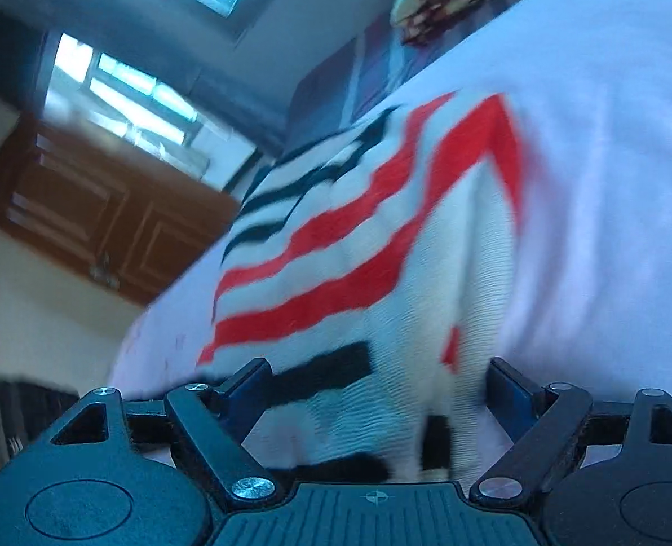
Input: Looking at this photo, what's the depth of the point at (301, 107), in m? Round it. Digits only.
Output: 1.6
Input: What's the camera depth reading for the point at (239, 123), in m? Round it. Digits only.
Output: 1.9
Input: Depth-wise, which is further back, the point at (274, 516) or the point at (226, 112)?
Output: point at (226, 112)
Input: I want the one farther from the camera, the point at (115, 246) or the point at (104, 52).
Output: point at (115, 246)
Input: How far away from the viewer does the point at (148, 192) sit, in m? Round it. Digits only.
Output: 2.5
